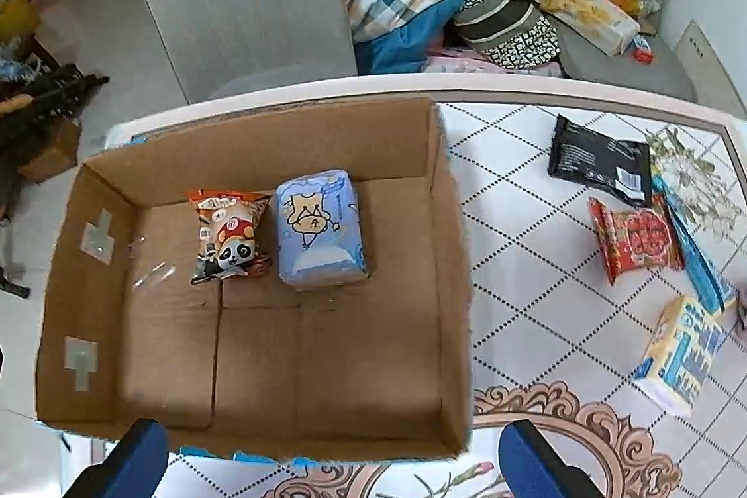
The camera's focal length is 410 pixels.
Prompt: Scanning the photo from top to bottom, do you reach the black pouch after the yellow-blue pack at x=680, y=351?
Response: No

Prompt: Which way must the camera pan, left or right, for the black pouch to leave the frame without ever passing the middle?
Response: Left

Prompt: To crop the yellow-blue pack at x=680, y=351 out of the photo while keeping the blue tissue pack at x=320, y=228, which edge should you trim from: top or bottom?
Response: Bottom

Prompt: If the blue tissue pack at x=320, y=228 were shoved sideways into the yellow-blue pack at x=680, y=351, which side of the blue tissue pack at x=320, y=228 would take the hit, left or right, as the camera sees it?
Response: Right

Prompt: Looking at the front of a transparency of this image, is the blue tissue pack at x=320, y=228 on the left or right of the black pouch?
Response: Left

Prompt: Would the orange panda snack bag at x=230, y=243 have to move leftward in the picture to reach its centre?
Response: No

